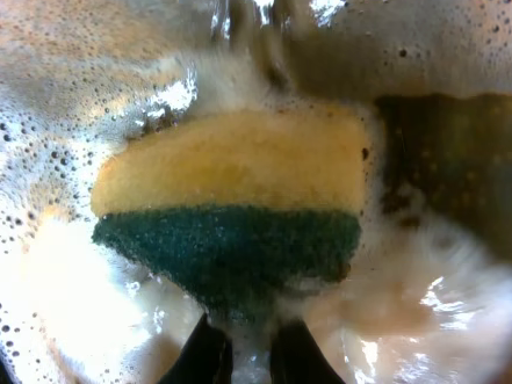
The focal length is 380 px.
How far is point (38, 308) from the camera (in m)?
0.095
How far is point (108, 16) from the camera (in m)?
0.076
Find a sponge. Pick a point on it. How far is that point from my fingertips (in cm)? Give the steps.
Where the fingertips would meet: at (248, 311), depth ≈ 9.5 cm
Sponge: at (228, 196), depth ≈ 7.4 cm
Ahead = object depth - fingertip depth = 7.4 - 9.5 = -2.1 cm
Right of the fingertips ≈ -0.4 cm
Down from the fingertips ≈ -3.0 cm
Distance = √(ahead² + right² + down²) = √((-2.1)² + (-0.4)² + (-3.0)²) = 3.7 cm
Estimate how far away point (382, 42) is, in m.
0.075
